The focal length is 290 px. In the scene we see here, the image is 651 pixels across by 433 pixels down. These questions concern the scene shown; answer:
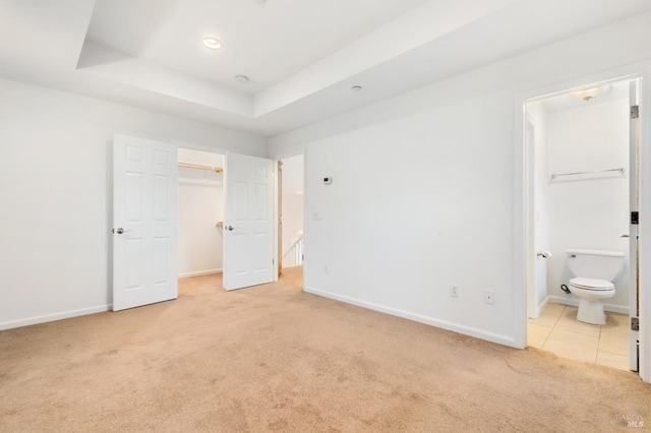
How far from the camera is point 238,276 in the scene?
4.41 metres

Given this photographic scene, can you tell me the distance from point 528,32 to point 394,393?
264 cm

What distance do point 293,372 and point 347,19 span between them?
2.76m

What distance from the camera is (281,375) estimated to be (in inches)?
79.4

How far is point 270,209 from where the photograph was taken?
15.9ft

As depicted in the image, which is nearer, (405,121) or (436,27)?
(436,27)

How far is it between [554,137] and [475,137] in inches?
79.4

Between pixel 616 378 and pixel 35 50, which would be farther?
pixel 35 50

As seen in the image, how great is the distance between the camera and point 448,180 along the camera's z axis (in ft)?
9.36

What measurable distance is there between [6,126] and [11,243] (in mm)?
1147

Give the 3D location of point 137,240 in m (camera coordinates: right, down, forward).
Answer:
(-2.28, 0.29, 3.57)

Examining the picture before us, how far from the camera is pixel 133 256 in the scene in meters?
3.54

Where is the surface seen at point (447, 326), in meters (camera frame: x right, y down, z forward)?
(1.17, 1.06, 2.84)

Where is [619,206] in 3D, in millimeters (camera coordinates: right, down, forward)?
(3401, -112, 3398)

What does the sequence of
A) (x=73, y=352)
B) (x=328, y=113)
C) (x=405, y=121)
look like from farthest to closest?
(x=328, y=113) > (x=405, y=121) > (x=73, y=352)

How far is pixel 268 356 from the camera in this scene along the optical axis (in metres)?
2.29

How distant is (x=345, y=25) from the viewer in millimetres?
2498

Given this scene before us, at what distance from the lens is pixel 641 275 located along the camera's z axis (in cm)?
196

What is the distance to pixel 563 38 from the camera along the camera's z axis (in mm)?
2193

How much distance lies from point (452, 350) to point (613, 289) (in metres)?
2.01

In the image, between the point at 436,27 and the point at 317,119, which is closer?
the point at 436,27

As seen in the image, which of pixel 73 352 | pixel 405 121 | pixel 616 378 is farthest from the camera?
pixel 405 121

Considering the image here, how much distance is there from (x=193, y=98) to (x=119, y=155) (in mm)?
1082
